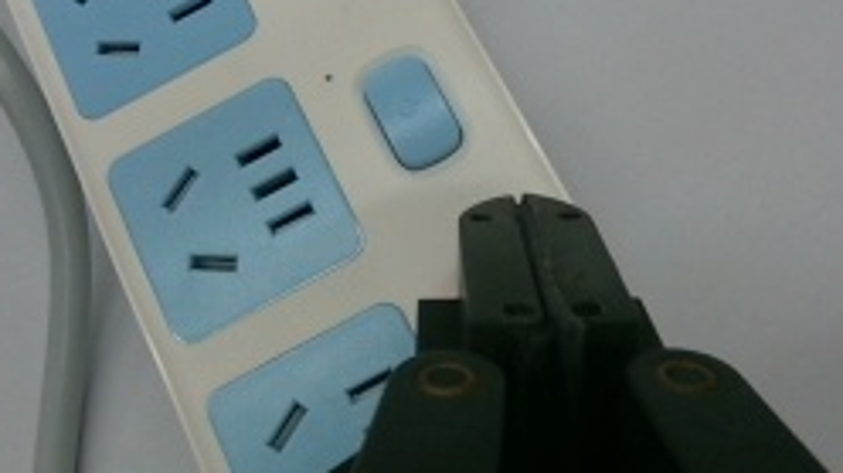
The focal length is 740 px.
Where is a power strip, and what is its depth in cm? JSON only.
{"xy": [290, 124], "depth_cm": 12.1}
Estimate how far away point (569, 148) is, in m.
0.147
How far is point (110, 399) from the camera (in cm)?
14.5
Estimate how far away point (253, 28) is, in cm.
12.5
